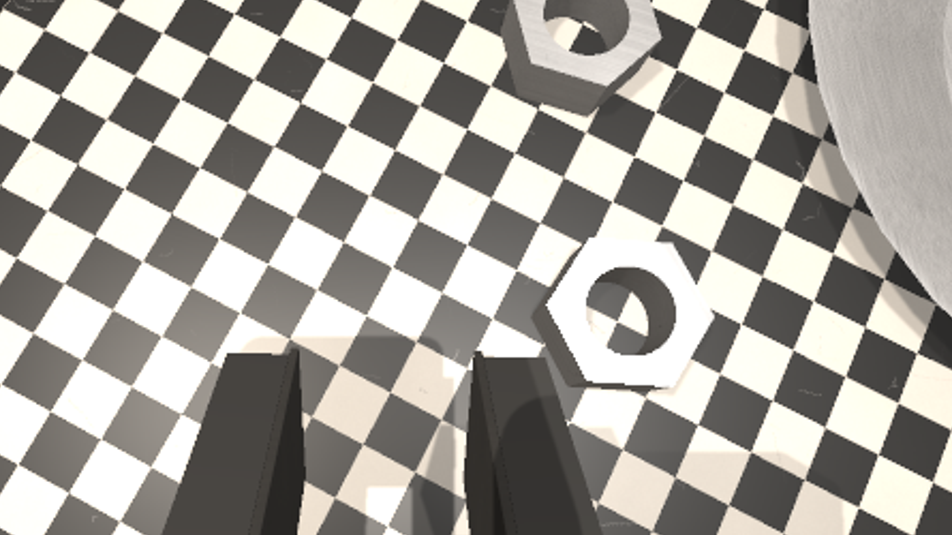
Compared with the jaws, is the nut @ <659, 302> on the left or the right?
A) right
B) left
A) right

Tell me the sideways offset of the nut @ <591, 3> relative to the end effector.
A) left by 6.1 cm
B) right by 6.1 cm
B) right by 6.1 cm

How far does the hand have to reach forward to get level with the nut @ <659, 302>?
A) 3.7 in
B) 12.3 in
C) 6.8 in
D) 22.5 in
A) 3.7 in

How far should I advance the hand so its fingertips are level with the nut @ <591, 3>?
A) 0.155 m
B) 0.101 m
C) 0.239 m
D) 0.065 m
A) 0.155 m

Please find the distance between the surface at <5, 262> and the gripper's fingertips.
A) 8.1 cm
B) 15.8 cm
B) 15.8 cm

